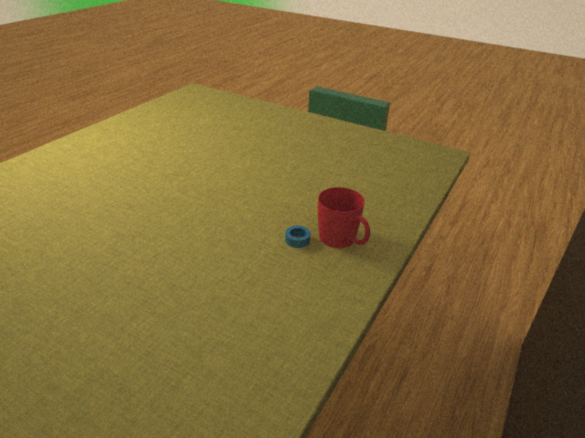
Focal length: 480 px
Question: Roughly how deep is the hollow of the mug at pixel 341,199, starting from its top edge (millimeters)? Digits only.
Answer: 87

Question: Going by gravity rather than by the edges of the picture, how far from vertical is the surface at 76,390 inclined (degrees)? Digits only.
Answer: 90

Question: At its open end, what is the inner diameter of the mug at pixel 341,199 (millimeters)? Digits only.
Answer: 86

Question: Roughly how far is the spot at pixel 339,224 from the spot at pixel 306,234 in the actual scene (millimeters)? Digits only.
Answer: 76

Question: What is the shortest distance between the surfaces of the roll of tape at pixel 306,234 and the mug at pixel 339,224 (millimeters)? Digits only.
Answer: 17

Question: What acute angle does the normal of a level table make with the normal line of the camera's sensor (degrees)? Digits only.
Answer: 55

